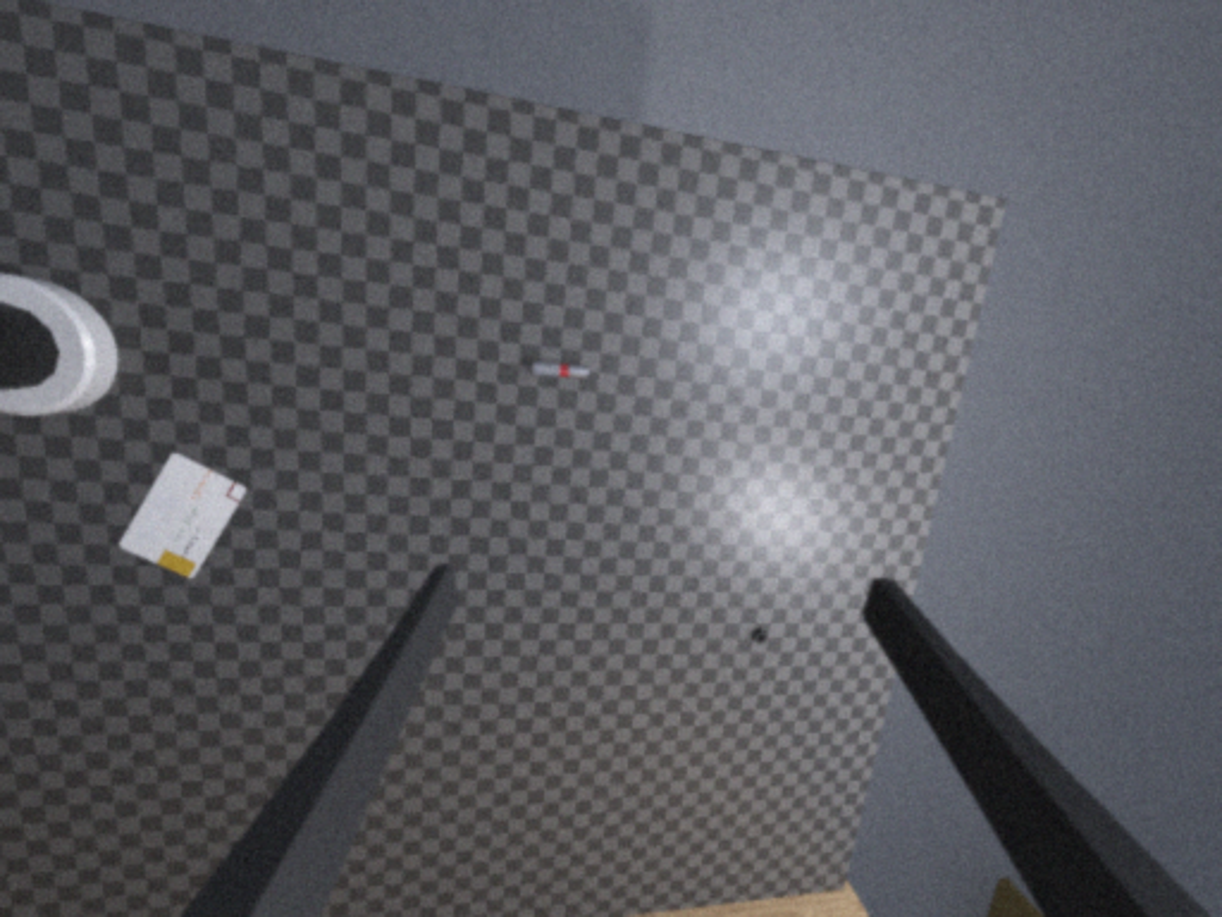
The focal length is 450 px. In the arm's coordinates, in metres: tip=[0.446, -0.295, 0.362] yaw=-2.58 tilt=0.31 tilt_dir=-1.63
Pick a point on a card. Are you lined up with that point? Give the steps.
Card: at (182, 517)
Going straight down, the gripper lands at: (566, 423)
Error right in the image ≈ -0.292 m
Error up in the image ≈ -0.074 m
Image right, in the arm's axes = (cos(yaw), sin(yaw)) = (cos(-2.58), sin(-2.58)) = (-0.846, -0.533)
Image up, in the arm's axes = (-sin(yaw), cos(yaw)) = (0.533, -0.846)
Move = error right * image right + error up * image up = -0.292 * (-0.846, -0.533) + (-0.074) * (0.533, -0.846) = (0.208, 0.218) m
Goal = tip + move = (0.446, -0.295) + (0.208, 0.218) = (0.654, -0.077) m
Distance to move = sqrt(0.208^2 + 0.218^2) = 0.301 m
Lined up (within 0.02 m)? 0.301 >= 0.02, so no
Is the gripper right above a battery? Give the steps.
Battery: at (559, 371)
Going straight down, the gripper lands at: (566, 423)
Error right in the image ≈ -0.007 m
Error up in the image ≈ 0.043 m
Image right, in the arm's axes = (cos(yaw), sin(yaw)) = (cos(-2.58), sin(-2.58)) = (-0.846, -0.533)
Image up, in the arm's axes = (-sin(yaw), cos(yaw)) = (0.533, -0.846)
Move = error right * image right + error up * image up = -0.007 * (-0.846, -0.533) + 0.043 * (0.533, -0.846) = (0.029, -0.033) m
Goal = tip + move = (0.446, -0.295) + (0.029, -0.033) = (0.475, -0.328) m
Distance to move = sqrt(0.029^2 + (-0.033)^2) = 0.044 m
Lined up (within 0.02 m)? 0.044 >= 0.02, so no
